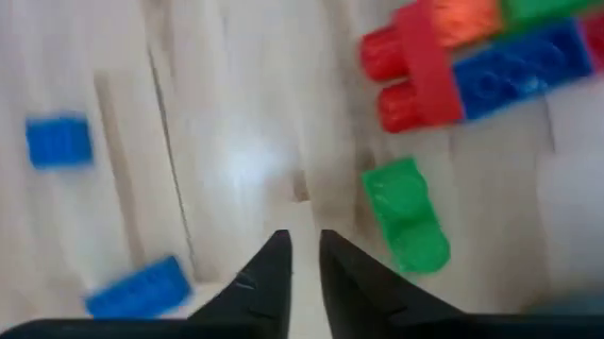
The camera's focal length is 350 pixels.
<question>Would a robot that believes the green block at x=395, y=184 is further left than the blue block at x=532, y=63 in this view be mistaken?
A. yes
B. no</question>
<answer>B</answer>
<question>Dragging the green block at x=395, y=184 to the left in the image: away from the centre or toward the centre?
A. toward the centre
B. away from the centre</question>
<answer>A</answer>
